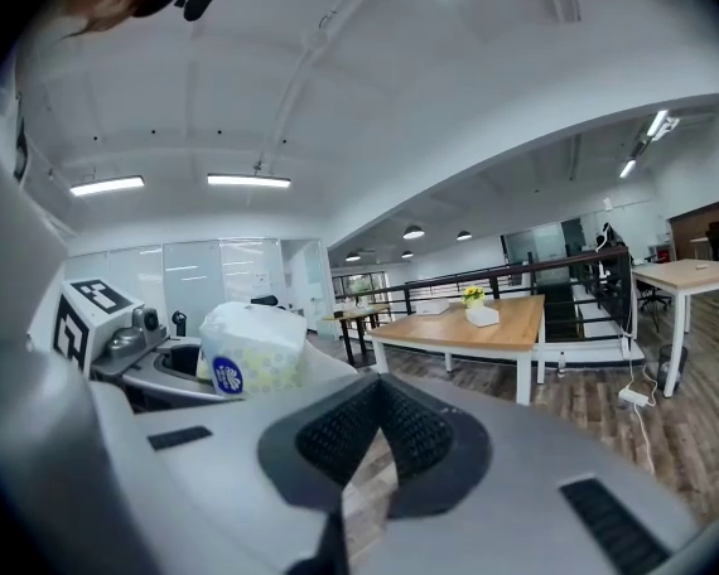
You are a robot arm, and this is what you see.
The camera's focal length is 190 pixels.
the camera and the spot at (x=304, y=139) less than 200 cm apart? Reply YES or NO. NO
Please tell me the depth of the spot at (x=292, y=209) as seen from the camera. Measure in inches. 154.1 in
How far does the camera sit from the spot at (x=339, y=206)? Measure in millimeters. 3835 mm
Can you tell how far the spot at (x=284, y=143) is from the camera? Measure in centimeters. 266.4 cm
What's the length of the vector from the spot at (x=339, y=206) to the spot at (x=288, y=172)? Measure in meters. 1.276 m
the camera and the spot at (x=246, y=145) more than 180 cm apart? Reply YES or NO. YES
